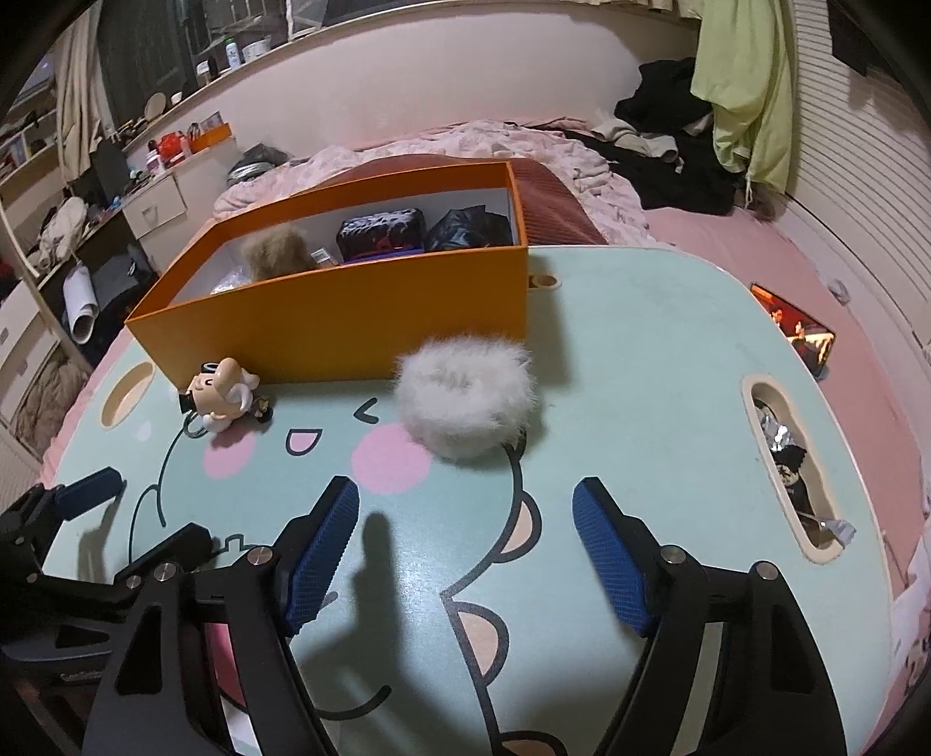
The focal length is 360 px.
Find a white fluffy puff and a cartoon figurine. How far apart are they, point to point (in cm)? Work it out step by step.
White fluffy puff: at (464, 395), depth ≈ 12.7 cm
Cartoon figurine: at (218, 395), depth ≈ 14.4 cm
Gap in the image plane ≈ 11.8 cm
Depth gap = 14.4 − 12.7 = 1.7 cm
Distance = √(gap in the image plane² + depth gap²) = √(11.8² + 1.7²) = 11.9 cm
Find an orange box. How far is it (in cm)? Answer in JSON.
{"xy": [331, 324], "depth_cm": 14.2}
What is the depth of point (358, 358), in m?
0.159
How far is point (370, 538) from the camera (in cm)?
12.0
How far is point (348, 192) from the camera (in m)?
0.207
